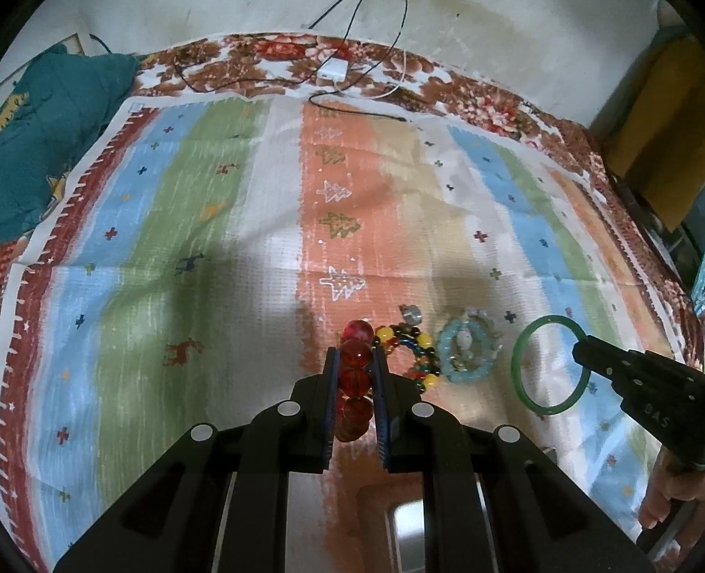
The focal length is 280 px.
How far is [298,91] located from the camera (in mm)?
479

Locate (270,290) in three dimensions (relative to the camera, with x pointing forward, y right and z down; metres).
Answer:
(0.242, -0.072, 0.004)

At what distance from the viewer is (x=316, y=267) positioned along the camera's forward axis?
266 millimetres

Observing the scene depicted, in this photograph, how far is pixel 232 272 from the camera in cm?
23.8

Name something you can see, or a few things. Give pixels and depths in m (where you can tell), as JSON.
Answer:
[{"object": "small charm", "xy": [465, 352], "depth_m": 0.254}, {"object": "teal cushion", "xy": [42, 137]}]

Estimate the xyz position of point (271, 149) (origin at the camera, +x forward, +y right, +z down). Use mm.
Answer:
(349, -112, -191)

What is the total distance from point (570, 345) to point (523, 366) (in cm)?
11.1

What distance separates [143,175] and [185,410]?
31.1 centimetres

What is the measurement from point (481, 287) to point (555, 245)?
0.749 ft

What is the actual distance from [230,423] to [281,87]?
1.992ft

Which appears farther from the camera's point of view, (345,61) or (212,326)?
(345,61)

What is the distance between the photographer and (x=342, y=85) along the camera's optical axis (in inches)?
20.93

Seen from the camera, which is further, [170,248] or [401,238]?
[401,238]

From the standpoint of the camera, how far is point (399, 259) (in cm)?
29.6

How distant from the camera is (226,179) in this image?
0.996ft

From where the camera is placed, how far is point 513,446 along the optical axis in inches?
2.15

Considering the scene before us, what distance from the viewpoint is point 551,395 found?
0.795 ft

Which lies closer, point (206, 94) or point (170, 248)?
point (170, 248)
